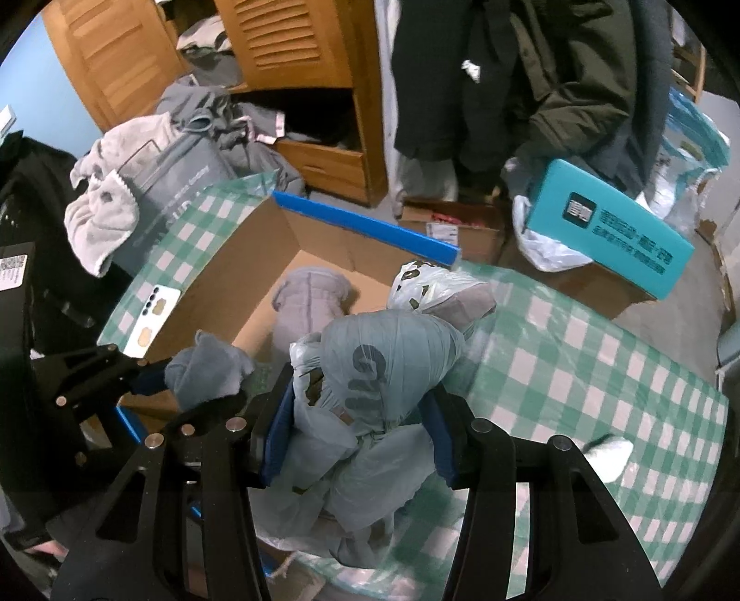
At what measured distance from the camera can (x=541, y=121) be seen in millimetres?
306

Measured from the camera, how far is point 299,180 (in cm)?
89.4

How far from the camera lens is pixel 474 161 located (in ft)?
1.483

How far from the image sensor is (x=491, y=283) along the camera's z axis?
0.313 m

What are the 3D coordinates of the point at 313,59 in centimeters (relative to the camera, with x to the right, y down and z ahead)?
(-10.5, -55.9, 48.7)

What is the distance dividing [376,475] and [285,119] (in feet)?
3.396

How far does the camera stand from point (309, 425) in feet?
0.280

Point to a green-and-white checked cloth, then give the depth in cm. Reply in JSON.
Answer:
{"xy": [577, 370], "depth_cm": 25.8}

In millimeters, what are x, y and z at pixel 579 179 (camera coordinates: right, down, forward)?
(335, -181, 307)

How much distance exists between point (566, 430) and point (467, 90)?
53.0 cm

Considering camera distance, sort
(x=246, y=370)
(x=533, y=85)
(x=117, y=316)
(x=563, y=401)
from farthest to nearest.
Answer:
1. (x=117, y=316)
2. (x=533, y=85)
3. (x=563, y=401)
4. (x=246, y=370)

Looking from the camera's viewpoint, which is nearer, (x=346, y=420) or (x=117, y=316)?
(x=346, y=420)

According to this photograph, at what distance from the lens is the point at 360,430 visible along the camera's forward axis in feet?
0.290

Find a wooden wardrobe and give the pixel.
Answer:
[296,55]

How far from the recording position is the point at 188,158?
0.458m

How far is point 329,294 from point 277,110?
2.877ft

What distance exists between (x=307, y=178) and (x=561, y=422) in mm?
958

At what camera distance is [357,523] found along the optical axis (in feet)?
0.290

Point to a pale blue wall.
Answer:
(50, 88)

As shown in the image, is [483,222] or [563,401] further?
[483,222]
